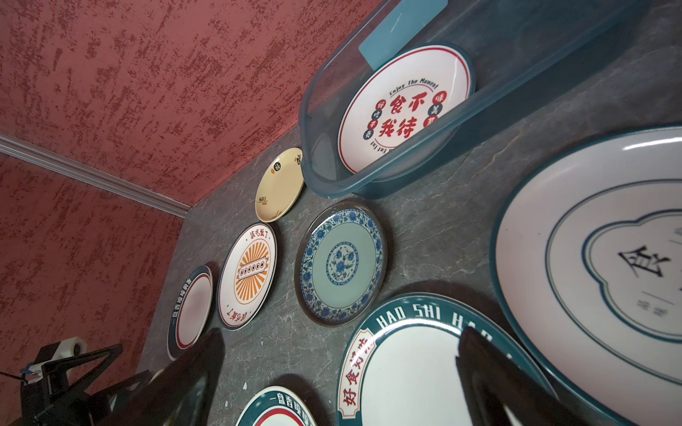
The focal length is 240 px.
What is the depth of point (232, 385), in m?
0.373
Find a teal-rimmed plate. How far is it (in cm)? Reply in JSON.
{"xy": [586, 243], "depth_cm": 17.4}
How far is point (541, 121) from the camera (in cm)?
22.9
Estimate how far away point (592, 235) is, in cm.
17.4
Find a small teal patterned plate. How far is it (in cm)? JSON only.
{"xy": [339, 271], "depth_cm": 31.5}
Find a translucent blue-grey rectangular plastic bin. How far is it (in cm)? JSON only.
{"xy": [515, 36], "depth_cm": 27.6}
